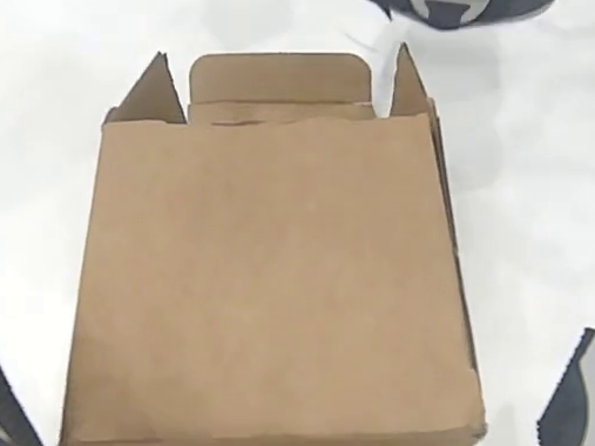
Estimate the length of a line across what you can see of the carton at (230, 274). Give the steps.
Physical size ≈ 7.8 cm
Endpoints: (80, 279), (460, 268)
Size in the image = √((460 - 80)² + (279 - 268)²) = 380 px
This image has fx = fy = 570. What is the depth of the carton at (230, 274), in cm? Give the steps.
Distance from the camera = focal length × physical size / size in the image = 570 × 7.8 / 380 = 11.7 cm
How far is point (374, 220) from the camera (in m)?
0.120
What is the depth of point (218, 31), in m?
0.264
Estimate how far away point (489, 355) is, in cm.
19.3
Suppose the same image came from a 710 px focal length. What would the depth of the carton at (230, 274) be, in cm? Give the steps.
Distance from the camera = focal length × physical size / size in the image = 710 × 7.8 / 380 = 14.6 cm
